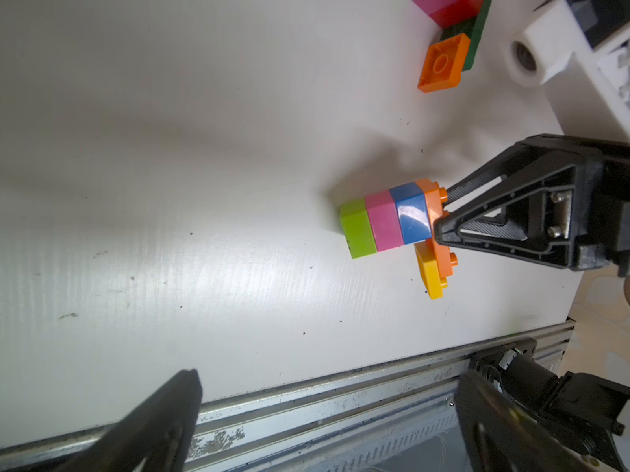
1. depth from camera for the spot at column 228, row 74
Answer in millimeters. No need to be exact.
152 millimetres
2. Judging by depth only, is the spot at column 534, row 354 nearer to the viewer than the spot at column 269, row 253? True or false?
False
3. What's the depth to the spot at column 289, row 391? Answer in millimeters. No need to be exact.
229 millimetres
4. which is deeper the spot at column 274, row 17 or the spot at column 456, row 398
The spot at column 274, row 17
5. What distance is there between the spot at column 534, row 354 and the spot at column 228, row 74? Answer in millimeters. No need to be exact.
647 millimetres
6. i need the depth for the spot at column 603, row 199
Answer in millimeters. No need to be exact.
138 millimetres
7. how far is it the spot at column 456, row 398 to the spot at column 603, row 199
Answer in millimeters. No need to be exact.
139 millimetres
